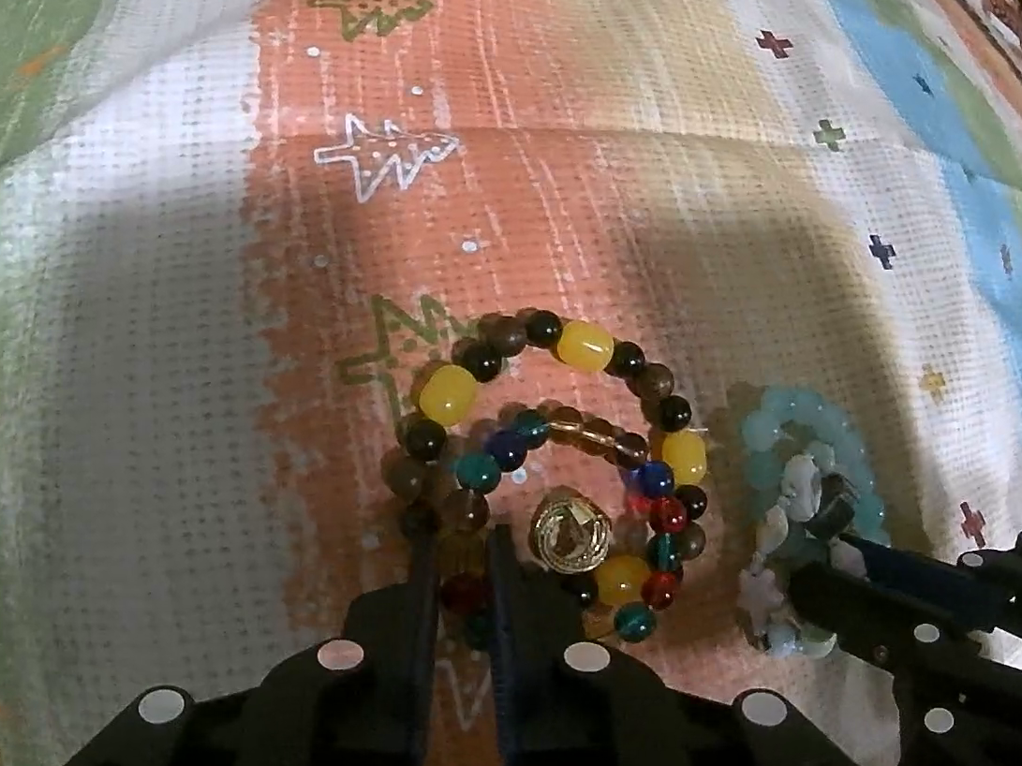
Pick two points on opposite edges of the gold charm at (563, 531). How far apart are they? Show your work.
Physical size ~ 2.1 cm
Endpoints: (533, 511), (605, 559)
Size in the image = sqrt((605 - 533)**2 + (559 - 511)**2) = 87 px
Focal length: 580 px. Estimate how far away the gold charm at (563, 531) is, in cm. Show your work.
Distance = focal length * physical size / size in the image = 580 * 2.1 / 87 = 14.0 cm
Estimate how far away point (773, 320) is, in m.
0.163
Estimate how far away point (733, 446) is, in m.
0.148
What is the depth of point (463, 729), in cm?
11.6
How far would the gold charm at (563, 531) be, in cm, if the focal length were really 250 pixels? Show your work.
Distance = focal length * physical size / size in the image = 250 * 2.1 / 87 = 6.0 cm
